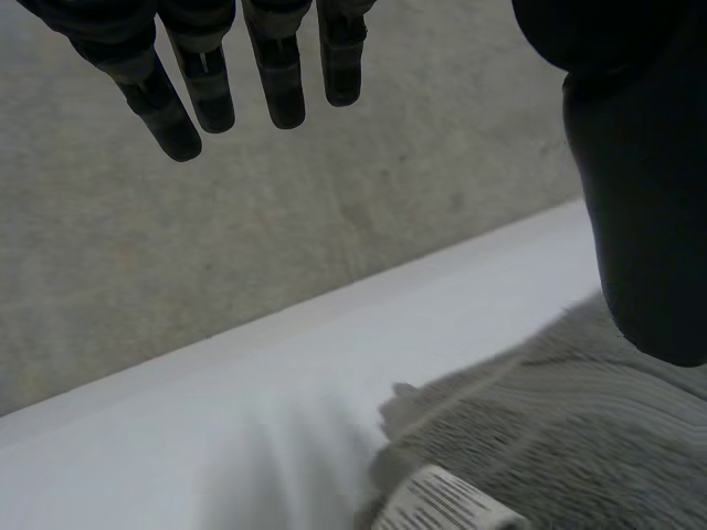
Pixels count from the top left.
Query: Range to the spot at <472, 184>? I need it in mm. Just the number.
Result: 752
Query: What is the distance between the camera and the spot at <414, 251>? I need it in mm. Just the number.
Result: 728
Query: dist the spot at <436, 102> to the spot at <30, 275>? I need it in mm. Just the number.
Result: 649
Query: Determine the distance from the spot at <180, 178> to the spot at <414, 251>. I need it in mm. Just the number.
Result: 379
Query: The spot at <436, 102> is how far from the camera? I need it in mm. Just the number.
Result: 718
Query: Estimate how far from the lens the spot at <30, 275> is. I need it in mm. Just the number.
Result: 563
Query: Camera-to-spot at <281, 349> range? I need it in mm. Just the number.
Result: 467
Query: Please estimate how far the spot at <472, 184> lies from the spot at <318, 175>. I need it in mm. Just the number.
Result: 272
